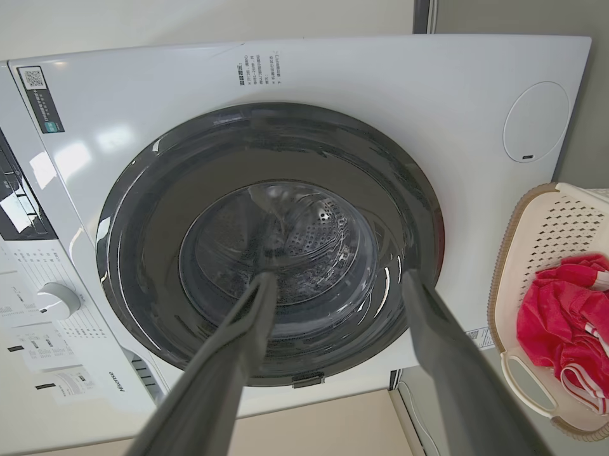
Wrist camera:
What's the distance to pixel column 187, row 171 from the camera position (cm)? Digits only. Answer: 36.8
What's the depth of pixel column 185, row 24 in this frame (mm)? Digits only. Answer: 581
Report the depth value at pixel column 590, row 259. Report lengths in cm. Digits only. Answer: 40.8
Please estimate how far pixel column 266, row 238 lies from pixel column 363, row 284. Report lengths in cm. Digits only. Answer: 18.2
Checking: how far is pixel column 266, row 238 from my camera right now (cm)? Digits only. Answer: 50.8
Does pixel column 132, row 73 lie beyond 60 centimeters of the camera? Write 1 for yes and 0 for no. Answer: 0
